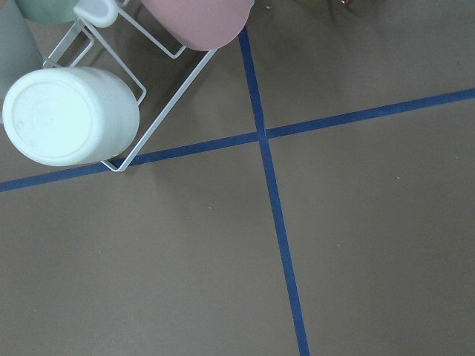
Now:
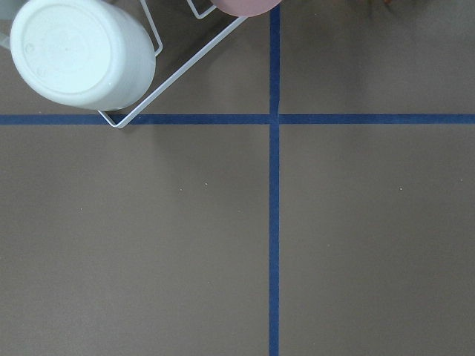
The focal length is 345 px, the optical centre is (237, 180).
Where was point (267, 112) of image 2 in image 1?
[254, 130]
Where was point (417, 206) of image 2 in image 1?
[418, 191]
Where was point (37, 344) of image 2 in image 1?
out of view
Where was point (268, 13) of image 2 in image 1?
[236, 40]
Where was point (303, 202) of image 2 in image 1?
[305, 208]
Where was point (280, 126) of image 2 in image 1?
[269, 140]
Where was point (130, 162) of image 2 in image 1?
[137, 201]
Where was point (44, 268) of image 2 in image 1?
[77, 313]
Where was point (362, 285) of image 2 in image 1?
[379, 278]
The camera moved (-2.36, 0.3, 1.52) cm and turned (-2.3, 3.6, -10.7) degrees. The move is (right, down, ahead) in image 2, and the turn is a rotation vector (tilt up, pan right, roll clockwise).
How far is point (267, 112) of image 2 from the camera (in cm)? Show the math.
Same point in image 1: (254, 130)
Lens distortion: small
Without the rotation = (254, 130) rotated by (2.3, -3.6, 10.7) degrees = (243, 118)
Parallax in x = 243 − 267 = -24 px
Pixels from centre = 243 − 237 = 6 px
Depth = (focal length × move right − pixels from centre × move ahead) / parallax = (345 × (-2.36) − 6 × 1.52) / (-24) = (-814.2 − 9.12) / (-24) = -823.32 / (-24) = 34.3 cm
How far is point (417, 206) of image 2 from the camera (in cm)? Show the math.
Same point in image 1: (418, 191)
Lens distortion: small
Without the rotation = (418, 191) rotated by (2.3, -3.6, 10.7) degrees = (387, 207)
Parallax in x = 387 − 417 = -30 px
Pixels from centre = 387 − 237 = 150 px
Depth = (focal length × move right − pixels from centre × move ahead) / parallax = (345 × (-2.36) − 150 × 1.52) / (-30) = (-814.2 − 228) / (-30) = -1042.2 / (-30) = 34.7 cm
